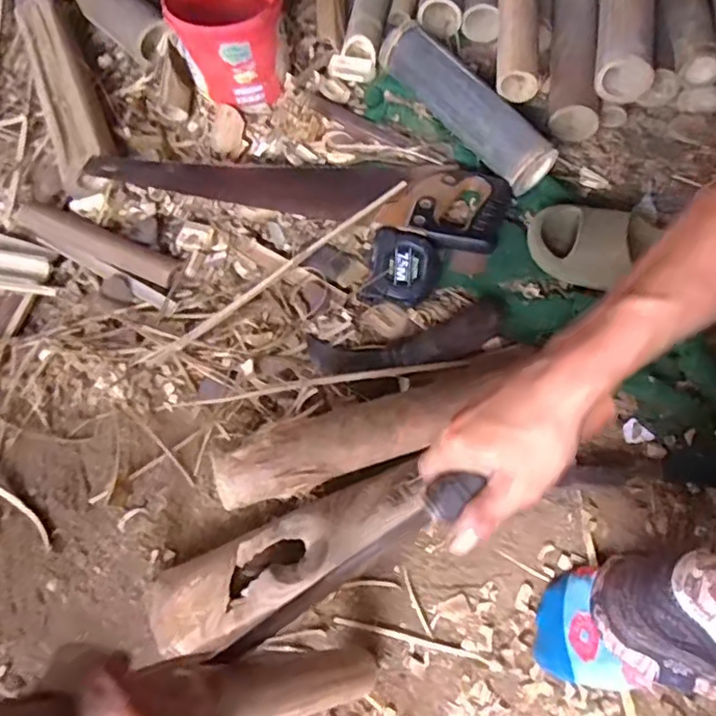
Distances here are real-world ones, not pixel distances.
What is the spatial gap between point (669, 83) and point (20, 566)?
38.40 inches

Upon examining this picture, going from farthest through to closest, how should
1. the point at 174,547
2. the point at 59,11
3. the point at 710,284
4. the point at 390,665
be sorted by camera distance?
the point at 59,11 → the point at 174,547 → the point at 390,665 → the point at 710,284

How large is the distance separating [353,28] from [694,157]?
0.522 metres

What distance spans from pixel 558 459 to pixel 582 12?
30.29 inches

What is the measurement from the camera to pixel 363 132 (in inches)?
30.23

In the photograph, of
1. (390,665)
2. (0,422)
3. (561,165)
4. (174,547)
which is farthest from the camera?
(561,165)

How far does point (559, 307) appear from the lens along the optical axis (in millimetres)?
675

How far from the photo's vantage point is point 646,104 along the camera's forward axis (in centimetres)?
81.1

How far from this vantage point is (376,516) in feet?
1.868

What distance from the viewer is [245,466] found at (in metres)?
0.572

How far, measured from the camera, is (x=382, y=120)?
2.549 ft

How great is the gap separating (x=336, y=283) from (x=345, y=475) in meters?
0.236

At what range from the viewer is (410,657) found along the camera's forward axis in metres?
0.555

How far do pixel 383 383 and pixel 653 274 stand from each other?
1.201ft

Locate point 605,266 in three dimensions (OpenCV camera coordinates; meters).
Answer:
(0.286, -0.105, 0.661)

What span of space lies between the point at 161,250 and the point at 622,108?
0.644 metres

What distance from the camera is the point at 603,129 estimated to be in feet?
2.641

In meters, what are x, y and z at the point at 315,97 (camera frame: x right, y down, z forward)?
(-0.056, -0.351, 0.795)

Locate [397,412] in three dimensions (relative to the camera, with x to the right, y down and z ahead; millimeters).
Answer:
(40, 52, 588)

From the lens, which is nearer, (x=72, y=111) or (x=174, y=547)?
(x=174, y=547)

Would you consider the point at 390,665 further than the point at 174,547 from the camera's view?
No

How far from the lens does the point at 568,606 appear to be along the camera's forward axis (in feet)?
1.800

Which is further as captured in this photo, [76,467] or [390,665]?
[76,467]
